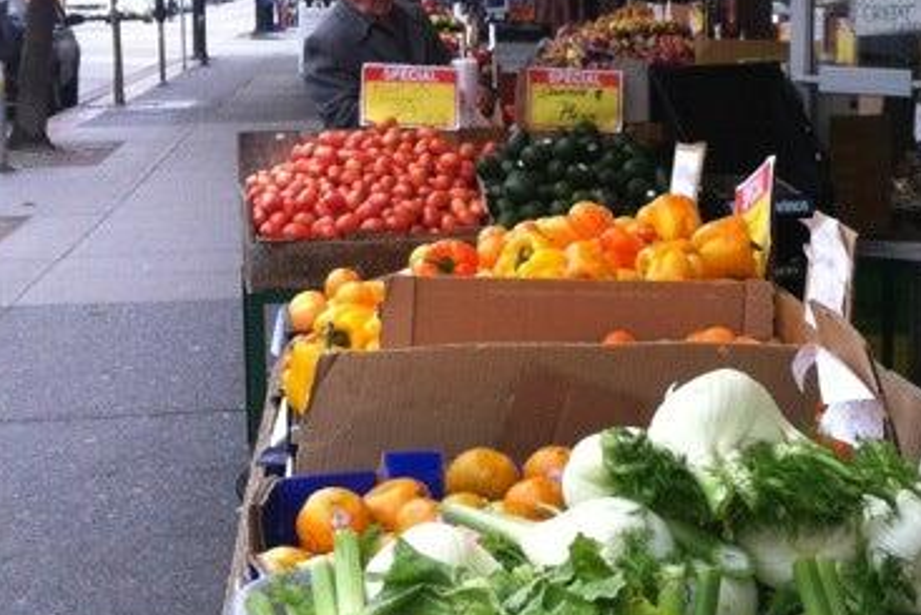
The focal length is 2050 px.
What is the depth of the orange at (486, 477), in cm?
371.7
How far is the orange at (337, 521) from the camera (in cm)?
351.5
